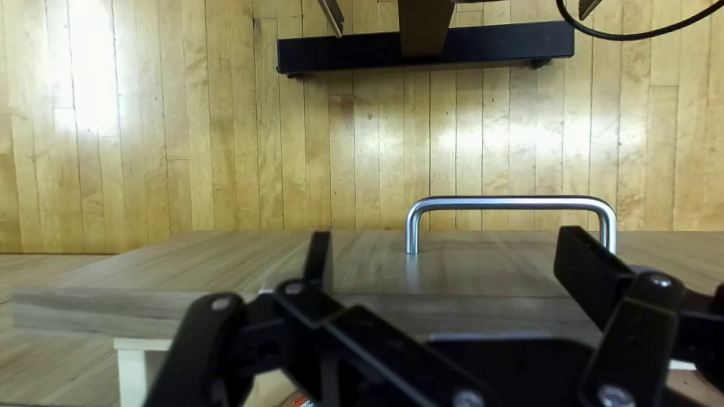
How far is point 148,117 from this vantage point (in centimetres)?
102.6

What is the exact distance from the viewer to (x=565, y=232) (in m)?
0.151

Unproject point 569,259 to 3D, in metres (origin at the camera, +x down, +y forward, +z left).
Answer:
(0.020, 0.150, -0.074)

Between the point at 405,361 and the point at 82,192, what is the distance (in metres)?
1.225

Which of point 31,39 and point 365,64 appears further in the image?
point 31,39

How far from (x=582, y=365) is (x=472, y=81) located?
2.958 ft

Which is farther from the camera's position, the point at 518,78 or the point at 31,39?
the point at 31,39

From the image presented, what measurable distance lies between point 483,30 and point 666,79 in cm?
40.5

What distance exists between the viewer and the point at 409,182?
0.958m

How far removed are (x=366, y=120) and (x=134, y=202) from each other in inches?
24.54

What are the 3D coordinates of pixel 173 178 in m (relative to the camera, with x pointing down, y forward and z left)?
(-0.061, 1.030, 0.474)

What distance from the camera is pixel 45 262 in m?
0.912

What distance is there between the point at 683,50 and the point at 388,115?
24.49 inches

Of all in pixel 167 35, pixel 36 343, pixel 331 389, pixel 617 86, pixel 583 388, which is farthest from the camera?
pixel 167 35

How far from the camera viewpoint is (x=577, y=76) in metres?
0.889

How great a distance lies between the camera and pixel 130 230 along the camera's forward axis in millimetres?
1057

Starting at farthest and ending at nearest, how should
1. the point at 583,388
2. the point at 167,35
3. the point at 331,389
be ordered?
the point at 167,35 → the point at 331,389 → the point at 583,388

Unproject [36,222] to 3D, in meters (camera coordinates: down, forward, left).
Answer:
(0.049, 1.083, 0.856)

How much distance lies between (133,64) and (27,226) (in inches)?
20.15

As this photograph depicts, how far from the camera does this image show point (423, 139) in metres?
0.943

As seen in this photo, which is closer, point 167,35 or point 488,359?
point 488,359

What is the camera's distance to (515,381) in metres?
0.085

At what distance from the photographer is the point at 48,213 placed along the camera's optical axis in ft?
3.536
